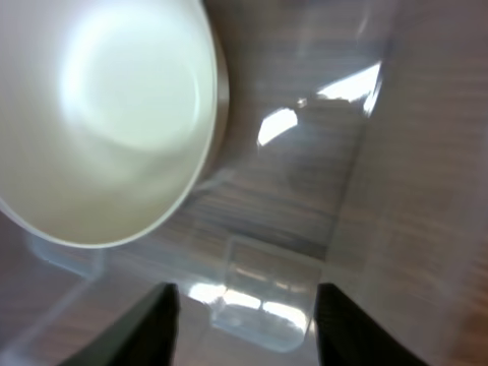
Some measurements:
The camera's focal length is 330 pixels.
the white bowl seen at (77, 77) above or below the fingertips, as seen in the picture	Above
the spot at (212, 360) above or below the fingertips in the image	Below
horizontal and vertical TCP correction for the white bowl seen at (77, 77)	Left by 12 cm, up by 4 cm
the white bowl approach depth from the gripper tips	18 cm
